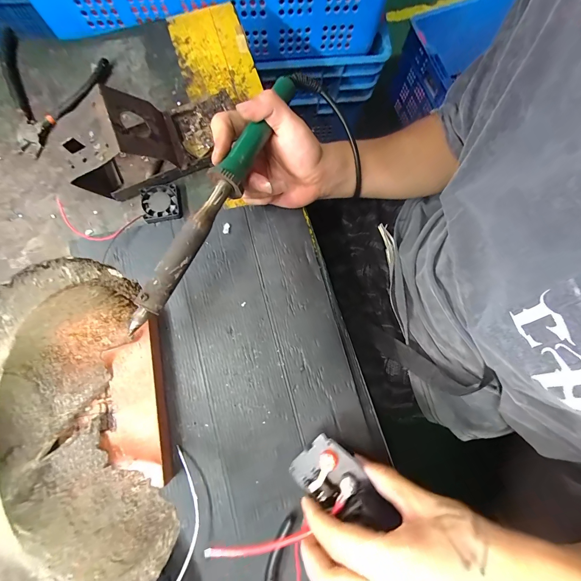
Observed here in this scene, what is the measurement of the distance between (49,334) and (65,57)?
0.365 meters

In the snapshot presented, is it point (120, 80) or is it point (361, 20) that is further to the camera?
point (361, 20)

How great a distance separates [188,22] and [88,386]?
452mm

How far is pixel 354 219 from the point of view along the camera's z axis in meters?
0.454

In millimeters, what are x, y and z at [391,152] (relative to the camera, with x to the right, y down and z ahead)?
(121, -165, 345)

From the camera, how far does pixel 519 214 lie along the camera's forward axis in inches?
9.44

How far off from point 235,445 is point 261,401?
1.89 inches

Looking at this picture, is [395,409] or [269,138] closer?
[269,138]

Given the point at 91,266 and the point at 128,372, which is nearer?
the point at 91,266

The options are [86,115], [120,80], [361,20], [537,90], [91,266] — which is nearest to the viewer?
[91,266]

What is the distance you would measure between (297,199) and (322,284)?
98 millimetres

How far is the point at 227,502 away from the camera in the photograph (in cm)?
27.8

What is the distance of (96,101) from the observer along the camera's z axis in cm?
26.2

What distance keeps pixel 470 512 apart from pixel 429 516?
2.7 centimetres

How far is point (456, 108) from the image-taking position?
342 millimetres

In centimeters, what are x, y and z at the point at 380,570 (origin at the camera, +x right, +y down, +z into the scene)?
(5.7, 17.8, 18.4)

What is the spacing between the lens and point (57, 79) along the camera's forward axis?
13.81 inches

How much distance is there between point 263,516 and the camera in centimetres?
27.6

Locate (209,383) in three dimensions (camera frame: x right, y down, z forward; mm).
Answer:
(-83, 96, 296)

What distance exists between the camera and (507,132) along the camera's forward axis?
26.7cm

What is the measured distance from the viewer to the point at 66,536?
0.192 m

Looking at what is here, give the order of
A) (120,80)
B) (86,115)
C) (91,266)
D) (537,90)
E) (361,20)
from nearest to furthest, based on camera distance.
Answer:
(91,266) → (537,90) → (86,115) → (120,80) → (361,20)

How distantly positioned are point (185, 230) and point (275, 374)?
0.167 m
